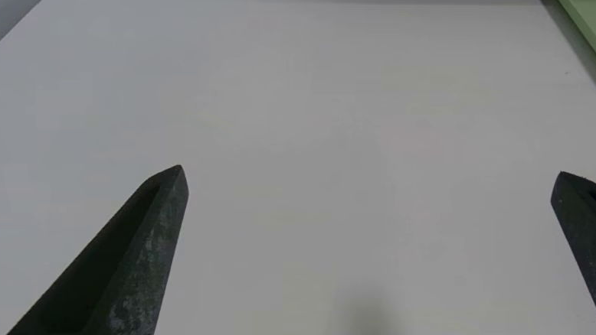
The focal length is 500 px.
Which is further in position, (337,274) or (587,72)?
(587,72)

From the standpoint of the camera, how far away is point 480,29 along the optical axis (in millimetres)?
371

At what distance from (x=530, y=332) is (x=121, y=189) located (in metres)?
0.20

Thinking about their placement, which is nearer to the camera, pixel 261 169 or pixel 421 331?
pixel 421 331

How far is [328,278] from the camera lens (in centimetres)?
21.0

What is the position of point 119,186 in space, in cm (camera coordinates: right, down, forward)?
(-9.2, 1.0, 26.1)

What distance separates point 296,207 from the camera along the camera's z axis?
243 millimetres

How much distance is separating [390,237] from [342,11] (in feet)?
0.78

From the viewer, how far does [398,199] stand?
0.796 feet

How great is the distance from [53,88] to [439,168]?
25.2cm

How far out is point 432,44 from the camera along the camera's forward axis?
1.169 feet

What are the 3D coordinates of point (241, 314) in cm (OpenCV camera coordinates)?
(-2.3, 6.0, 19.9)

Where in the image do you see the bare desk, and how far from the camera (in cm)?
(301,110), 30.3 cm

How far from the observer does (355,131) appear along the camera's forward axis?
0.28m

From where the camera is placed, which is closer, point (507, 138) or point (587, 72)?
point (507, 138)

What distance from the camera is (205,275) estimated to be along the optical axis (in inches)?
8.46

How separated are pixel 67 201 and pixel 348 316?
15.3 centimetres

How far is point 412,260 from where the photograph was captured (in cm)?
21.5
